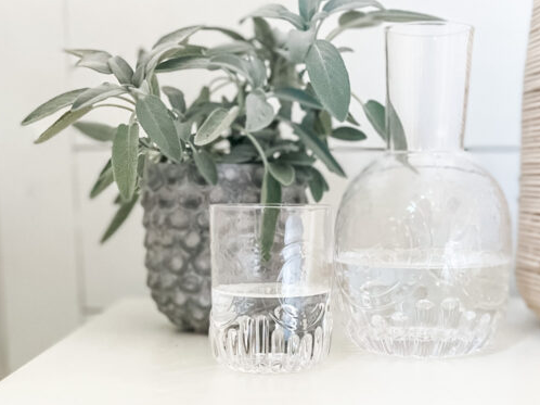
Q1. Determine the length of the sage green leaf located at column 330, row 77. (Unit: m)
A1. 0.045 m

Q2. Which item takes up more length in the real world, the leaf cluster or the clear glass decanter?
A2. the leaf cluster

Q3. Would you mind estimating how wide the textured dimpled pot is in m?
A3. 0.098 m

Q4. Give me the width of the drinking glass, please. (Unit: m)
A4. 0.064 m

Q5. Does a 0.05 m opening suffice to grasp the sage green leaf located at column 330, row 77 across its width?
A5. yes

